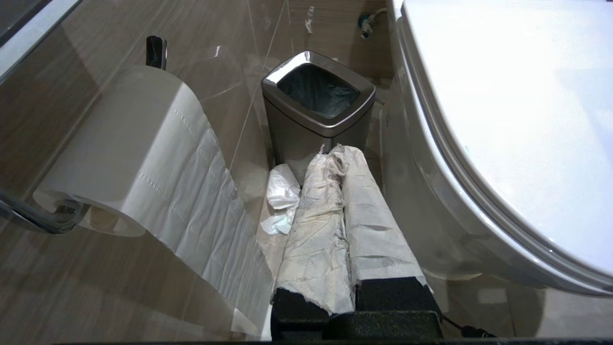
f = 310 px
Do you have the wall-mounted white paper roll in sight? Yes
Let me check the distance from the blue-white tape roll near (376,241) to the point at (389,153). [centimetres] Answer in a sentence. This image doesn't seem to have a blue-white tape roll in it.
